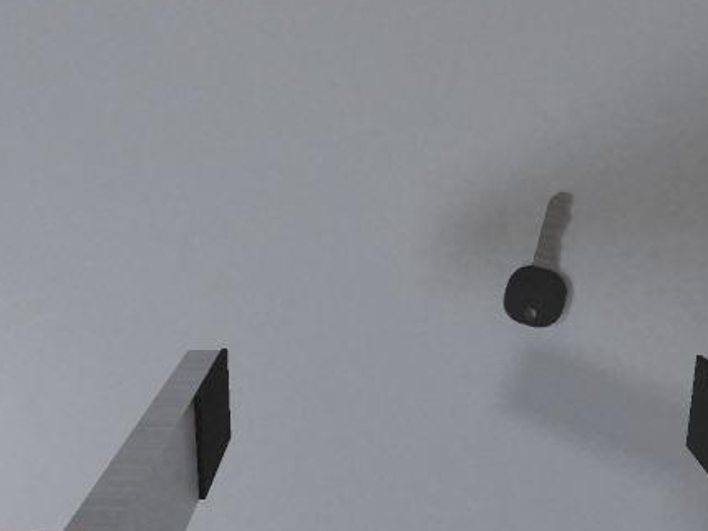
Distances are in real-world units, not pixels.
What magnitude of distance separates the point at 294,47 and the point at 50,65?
0.277 feet

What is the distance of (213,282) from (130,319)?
0.097 feet

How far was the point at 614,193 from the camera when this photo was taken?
0.259 metres

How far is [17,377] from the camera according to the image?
0.861 ft

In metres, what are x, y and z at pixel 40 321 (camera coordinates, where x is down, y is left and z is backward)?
(0.018, 0.103, -0.265)

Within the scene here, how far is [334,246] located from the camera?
0.860ft

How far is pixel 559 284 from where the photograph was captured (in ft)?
0.825

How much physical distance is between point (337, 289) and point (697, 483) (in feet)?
0.411

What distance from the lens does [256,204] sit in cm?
26.6

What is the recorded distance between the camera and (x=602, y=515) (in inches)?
9.56

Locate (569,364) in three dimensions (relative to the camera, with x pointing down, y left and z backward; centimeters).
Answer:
(3.1, -6.7, -25.1)

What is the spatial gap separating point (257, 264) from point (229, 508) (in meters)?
0.077

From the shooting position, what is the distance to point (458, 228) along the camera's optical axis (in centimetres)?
26.0

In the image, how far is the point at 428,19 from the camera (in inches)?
10.73
